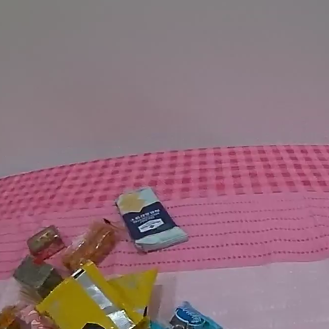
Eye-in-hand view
Q1. I'd like the distance from the camera to the small blue candy near column 189, row 325.
A1. around 21.5 cm

Q2. Camera-to-spot at pixel column 60, row 80 range?
A2. around 52.2 cm

Q3. Tell me the distance from the viewpoint to the spot at pixel column 261, row 301.
A3. around 25.2 cm

Q4. Report the depth difference of the spot at pixel column 93, row 106 with respect to the spot at pixel column 263, row 285.
A4. around 26.8 cm

Q5. For this photo, is the spot at pixel column 261, row 165 or the spot at pixel column 130, row 259 closer to the camera?
A5. the spot at pixel column 130, row 259

Q6. Quick check: how far is the small blue candy near column 189, row 325 from the spot at pixel column 93, row 106?
A6. around 42.5 cm

